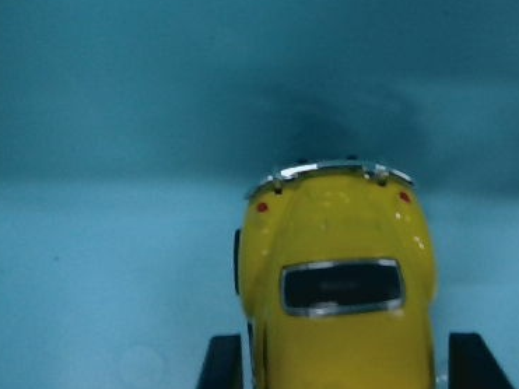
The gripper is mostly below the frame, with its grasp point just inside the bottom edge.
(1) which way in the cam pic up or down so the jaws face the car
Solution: up
